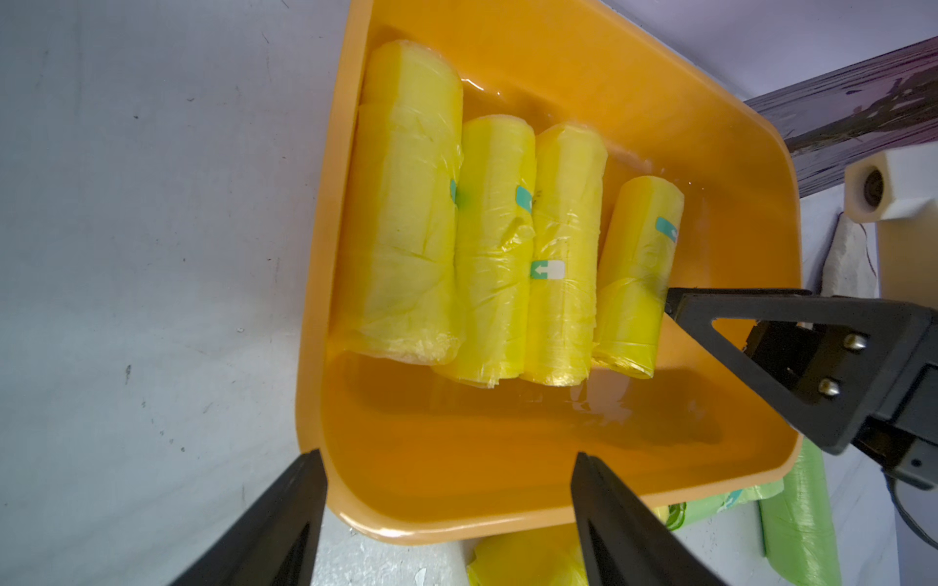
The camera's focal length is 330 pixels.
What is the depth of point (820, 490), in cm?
30.7
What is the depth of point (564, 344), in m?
0.18
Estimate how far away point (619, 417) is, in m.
0.25
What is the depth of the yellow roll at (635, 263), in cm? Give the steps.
True size ~ 12.2 cm
Endpoints: (617, 370), (651, 177)
Apparent size = sqrt((651 - 617)**2 + (370 - 177)**2) = 196 px
Distance = focal length * true size / apparent size = 330 * 12.2 / 196 = 20.5 cm
